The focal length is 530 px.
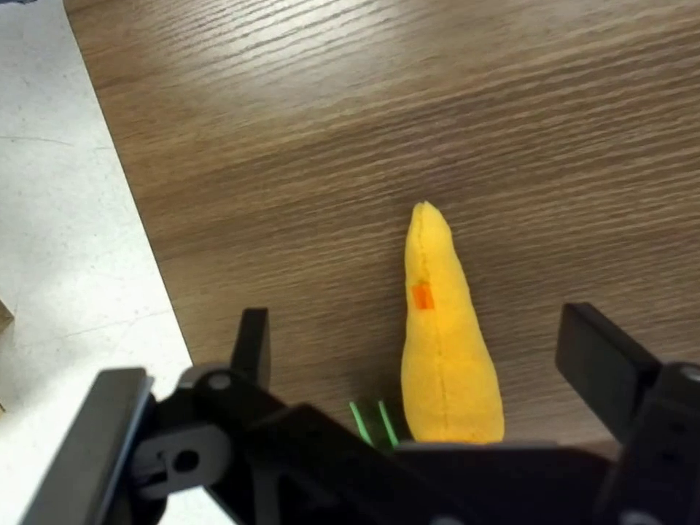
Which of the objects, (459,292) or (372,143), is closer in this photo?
(459,292)

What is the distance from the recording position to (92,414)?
0.318 feet

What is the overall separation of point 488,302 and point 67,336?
41.77 inches

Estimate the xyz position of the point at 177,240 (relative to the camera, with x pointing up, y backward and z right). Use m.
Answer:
(0.011, -0.262, -0.086)

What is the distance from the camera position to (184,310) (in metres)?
0.27

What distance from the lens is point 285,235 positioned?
0.838 feet

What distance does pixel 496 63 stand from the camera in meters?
0.23

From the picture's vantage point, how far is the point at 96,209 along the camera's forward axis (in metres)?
1.00

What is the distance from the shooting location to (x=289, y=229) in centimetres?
25.5

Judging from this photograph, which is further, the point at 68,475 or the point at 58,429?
the point at 58,429

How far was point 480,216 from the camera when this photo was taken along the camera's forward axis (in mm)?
244

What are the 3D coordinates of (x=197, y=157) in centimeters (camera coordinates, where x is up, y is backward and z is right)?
(5.0, -25.1, -7.2)

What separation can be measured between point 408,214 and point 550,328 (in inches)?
3.34

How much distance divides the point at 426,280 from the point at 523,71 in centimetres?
9.6

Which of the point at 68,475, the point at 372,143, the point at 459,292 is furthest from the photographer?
the point at 372,143

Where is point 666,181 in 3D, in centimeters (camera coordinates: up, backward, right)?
(3.4, -23.2, 13.3)

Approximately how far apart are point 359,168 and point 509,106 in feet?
0.23

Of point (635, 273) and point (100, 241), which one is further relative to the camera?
point (100, 241)

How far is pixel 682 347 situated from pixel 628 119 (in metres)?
0.10

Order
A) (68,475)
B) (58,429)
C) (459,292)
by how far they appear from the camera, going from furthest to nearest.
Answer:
1. (58,429)
2. (459,292)
3. (68,475)

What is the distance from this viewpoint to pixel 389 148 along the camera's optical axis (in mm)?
240

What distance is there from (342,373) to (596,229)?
136 millimetres

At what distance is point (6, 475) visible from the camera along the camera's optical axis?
119.1 cm
